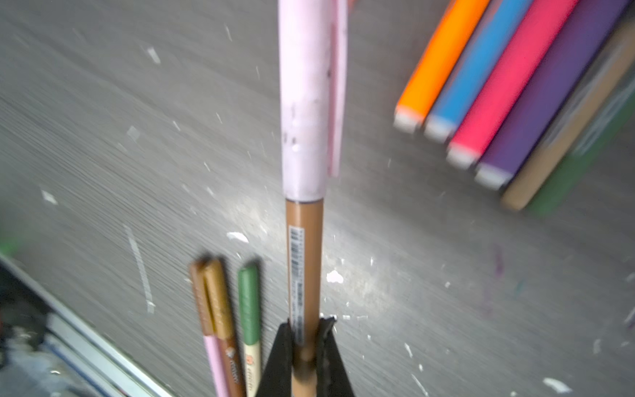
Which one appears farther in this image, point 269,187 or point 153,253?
point 153,253

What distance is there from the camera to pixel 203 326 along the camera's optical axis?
7.43 inches

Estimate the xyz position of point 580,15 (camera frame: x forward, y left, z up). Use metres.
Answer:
(0.105, -0.107, 0.070)

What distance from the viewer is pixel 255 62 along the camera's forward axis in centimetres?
15.1

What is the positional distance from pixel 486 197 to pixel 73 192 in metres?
0.323

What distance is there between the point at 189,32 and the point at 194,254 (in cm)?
15.0

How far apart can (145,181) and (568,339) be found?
293 millimetres

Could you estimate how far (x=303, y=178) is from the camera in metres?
0.067

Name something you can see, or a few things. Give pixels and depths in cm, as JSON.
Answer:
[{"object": "pale pink cap", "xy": [310, 88], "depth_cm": 6.1}, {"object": "pen", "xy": [305, 262], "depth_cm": 7.6}]

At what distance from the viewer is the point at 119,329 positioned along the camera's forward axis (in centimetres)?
23.3

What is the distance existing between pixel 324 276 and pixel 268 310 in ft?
0.179

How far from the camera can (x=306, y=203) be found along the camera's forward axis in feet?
0.229

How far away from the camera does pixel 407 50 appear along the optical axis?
131 mm

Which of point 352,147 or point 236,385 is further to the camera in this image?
point 236,385

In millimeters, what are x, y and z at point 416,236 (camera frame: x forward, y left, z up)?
(150, -59, -22)

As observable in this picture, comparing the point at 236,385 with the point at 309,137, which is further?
the point at 236,385

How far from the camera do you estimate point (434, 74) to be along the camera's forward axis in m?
0.119

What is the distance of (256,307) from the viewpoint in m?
0.177
